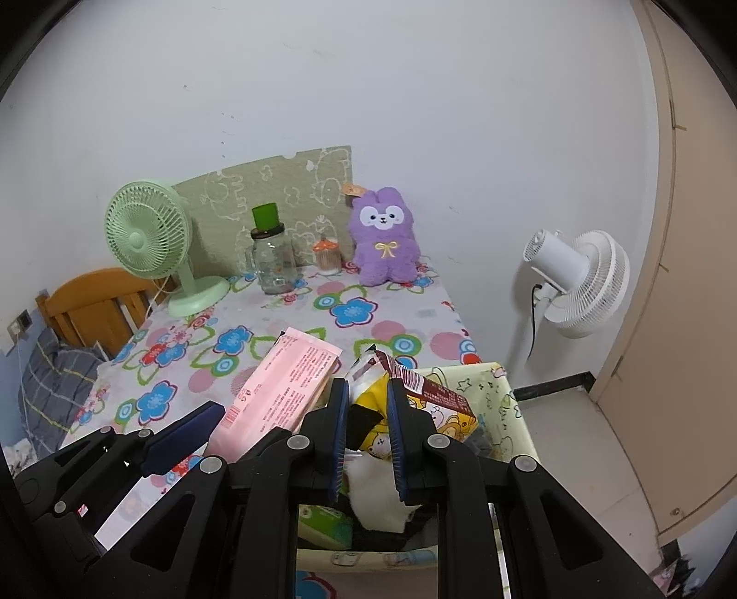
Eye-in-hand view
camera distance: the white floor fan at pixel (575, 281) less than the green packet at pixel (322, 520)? No.
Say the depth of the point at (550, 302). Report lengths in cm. 60.5 centimetres.
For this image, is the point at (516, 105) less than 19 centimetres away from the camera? No.
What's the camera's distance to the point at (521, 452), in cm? 16.0 centimetres.
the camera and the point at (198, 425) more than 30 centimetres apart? No.
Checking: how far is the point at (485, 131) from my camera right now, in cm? 52.5 centimetres.
